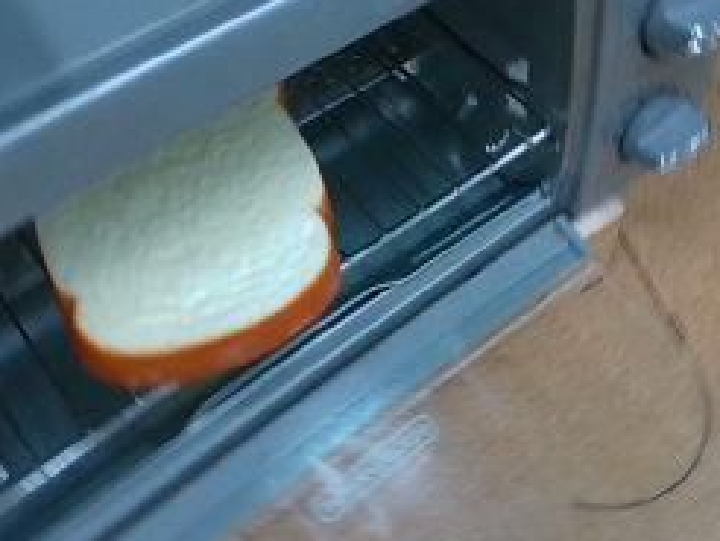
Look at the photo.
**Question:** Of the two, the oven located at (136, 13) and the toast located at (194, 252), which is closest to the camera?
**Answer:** The oven.

